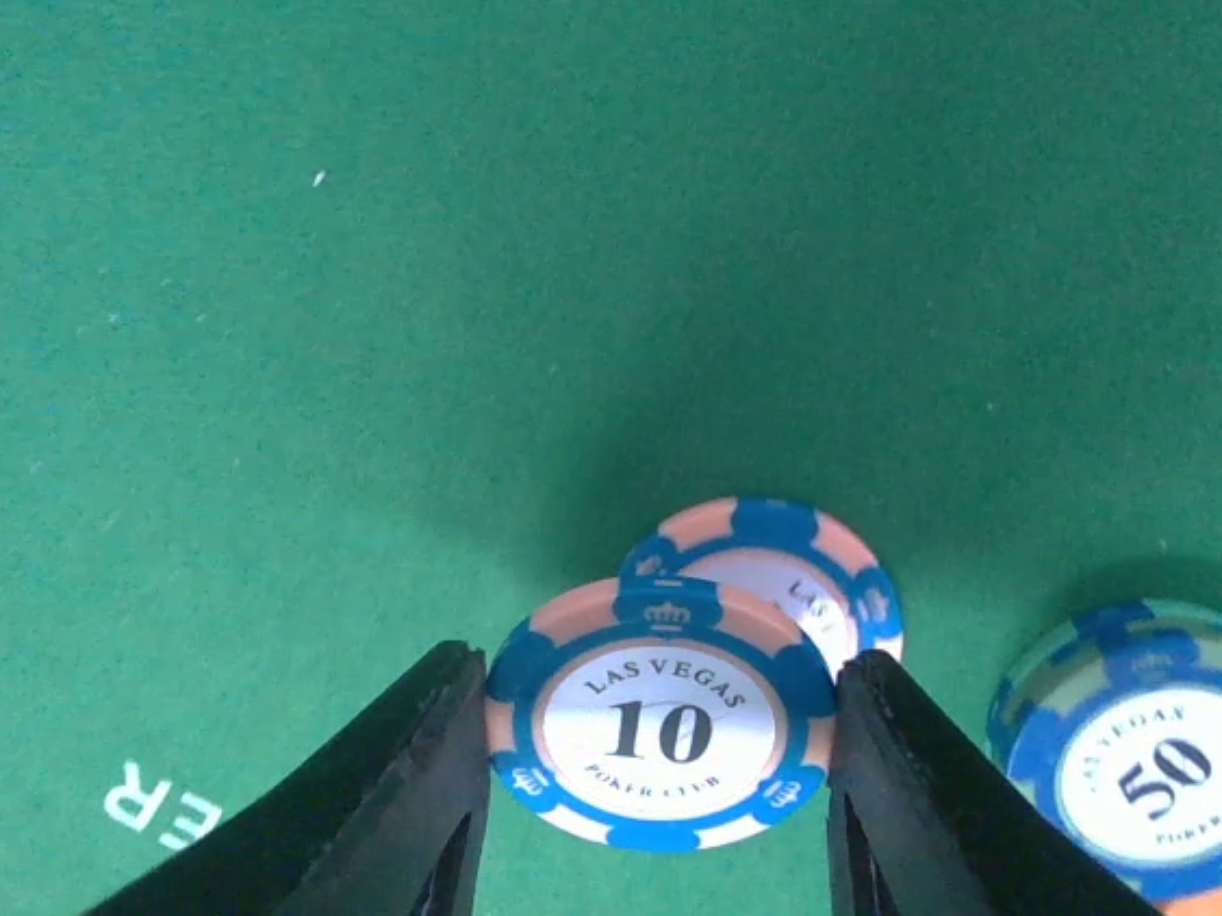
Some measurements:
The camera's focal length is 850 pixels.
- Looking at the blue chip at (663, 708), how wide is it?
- 1.2 in
